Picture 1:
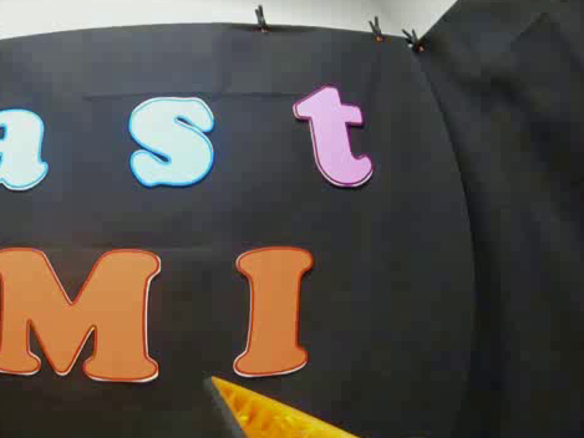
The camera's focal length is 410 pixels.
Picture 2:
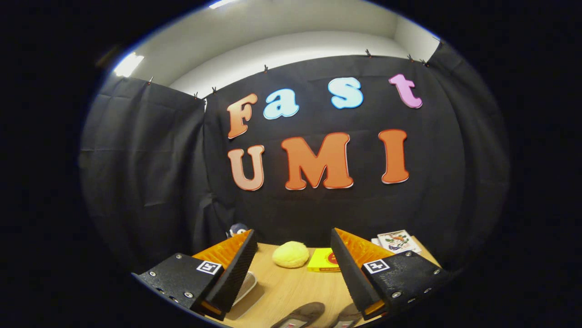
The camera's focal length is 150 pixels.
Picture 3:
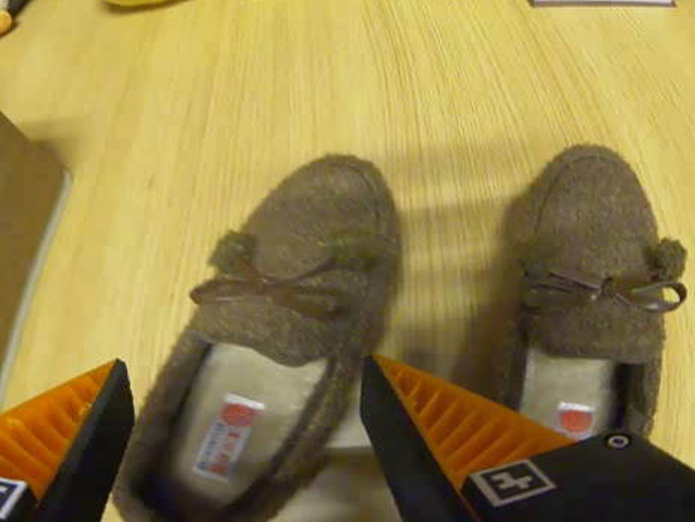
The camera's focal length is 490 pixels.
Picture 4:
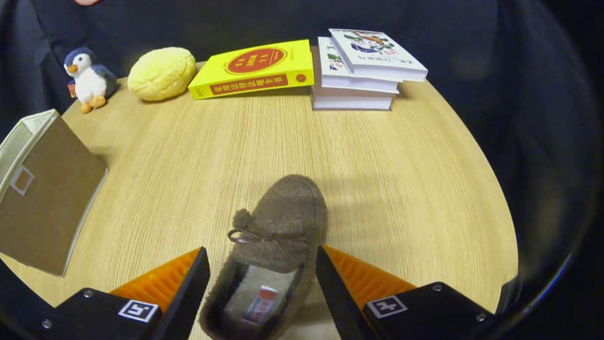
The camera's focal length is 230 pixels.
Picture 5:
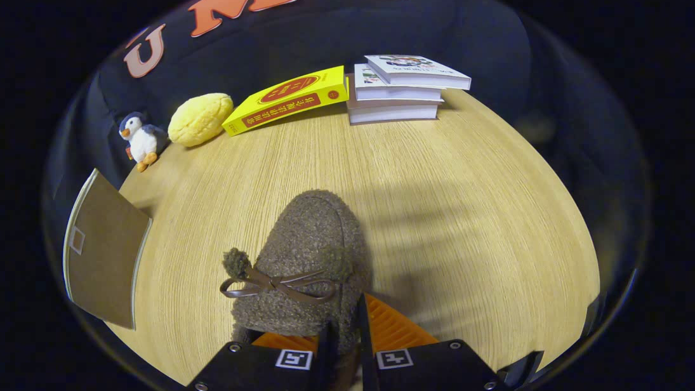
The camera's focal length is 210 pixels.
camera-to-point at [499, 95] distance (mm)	510
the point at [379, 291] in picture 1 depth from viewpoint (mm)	916
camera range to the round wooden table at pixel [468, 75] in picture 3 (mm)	325
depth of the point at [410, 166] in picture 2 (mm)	600
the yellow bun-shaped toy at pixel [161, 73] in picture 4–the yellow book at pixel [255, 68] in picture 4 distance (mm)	204
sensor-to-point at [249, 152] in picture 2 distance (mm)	894
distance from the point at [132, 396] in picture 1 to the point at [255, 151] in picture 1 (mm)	648
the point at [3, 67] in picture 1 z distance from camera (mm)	782
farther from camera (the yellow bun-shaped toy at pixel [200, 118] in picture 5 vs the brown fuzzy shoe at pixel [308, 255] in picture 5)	yellow bun-shaped toy
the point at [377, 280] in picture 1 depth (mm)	921
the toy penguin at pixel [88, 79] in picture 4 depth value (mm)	386
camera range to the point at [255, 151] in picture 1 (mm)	903
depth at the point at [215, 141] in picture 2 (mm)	1012
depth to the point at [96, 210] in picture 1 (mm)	761
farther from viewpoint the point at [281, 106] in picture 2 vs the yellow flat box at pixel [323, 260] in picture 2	point at [281, 106] in picture 2
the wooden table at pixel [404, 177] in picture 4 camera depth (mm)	328
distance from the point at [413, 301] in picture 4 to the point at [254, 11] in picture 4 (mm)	715
